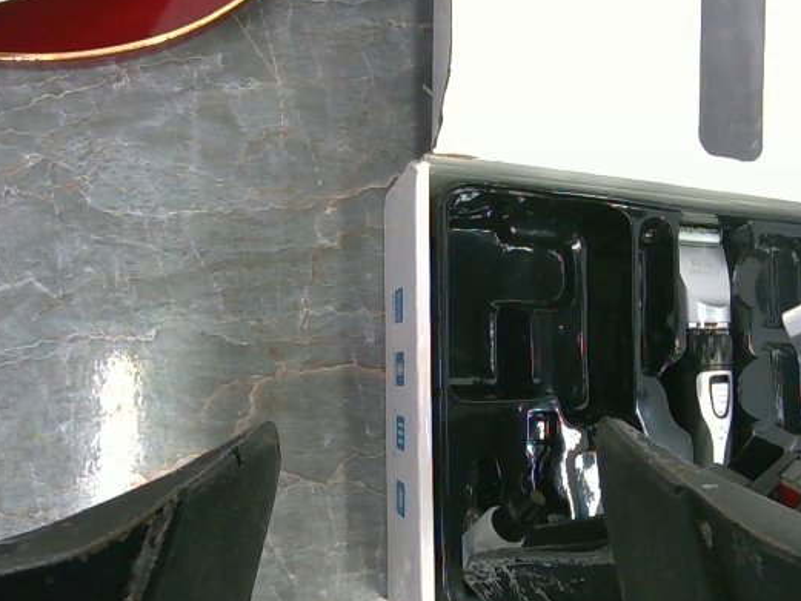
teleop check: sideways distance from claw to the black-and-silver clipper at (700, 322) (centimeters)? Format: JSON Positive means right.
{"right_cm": 13.7}

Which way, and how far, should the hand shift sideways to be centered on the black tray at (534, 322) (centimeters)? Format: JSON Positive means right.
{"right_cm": 5.0}

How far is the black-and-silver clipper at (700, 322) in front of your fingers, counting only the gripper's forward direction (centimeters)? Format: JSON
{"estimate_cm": 13.7}

